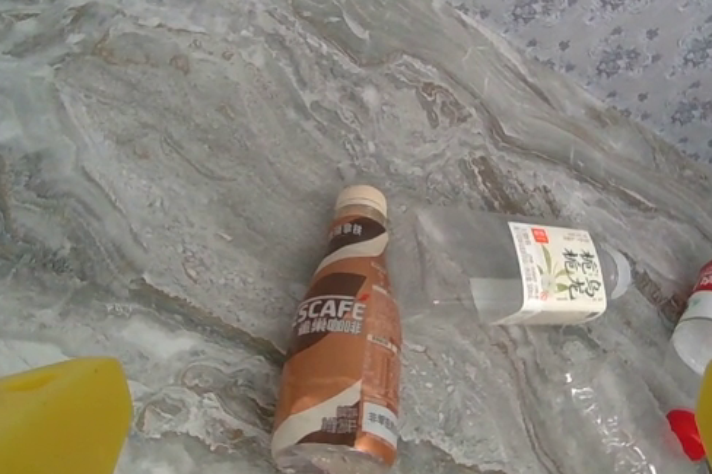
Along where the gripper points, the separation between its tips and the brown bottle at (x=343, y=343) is 145 mm.
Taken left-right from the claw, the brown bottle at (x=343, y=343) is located 32 mm to the left.
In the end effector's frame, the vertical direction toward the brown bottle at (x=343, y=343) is down.
